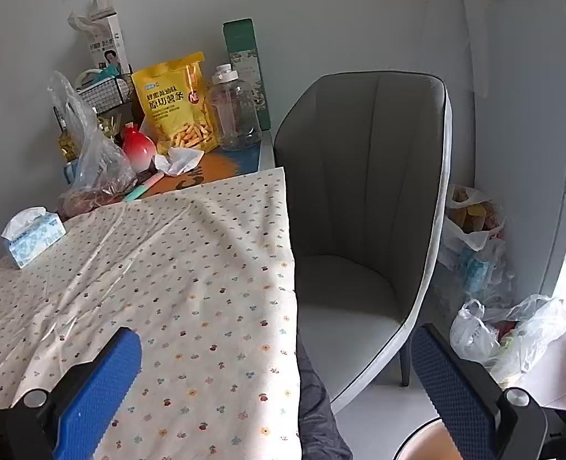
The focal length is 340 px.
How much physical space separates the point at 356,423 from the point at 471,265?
0.575 m

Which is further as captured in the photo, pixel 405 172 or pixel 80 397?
pixel 405 172

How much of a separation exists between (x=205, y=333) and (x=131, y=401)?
0.105m

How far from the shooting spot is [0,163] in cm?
108.9

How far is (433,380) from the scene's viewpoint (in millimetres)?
89

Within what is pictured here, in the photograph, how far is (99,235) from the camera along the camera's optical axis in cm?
59.2

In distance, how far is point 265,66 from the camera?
98.0 cm

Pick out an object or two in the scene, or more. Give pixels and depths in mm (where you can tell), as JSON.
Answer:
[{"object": "fridge", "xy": [552, 70]}, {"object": "yellow snack bag", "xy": [177, 105], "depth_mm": 831}, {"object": "crumpled white tissue", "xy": [177, 160], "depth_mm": 847}, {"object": "grey chair", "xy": [364, 204], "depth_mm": 780}]

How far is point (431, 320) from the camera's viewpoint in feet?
3.685

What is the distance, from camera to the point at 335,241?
87.9cm

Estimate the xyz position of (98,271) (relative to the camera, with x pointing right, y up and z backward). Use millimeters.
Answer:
(-290, -65, -479)

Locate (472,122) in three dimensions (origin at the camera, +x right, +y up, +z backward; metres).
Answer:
(0.673, 0.379, -1.036)

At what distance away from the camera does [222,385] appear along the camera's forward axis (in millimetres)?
273

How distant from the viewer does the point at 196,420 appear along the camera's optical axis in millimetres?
244

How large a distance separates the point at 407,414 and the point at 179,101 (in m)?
1.088

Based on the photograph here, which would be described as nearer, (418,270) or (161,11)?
(418,270)

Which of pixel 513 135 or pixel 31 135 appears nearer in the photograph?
pixel 513 135

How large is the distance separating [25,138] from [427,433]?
1.577 m
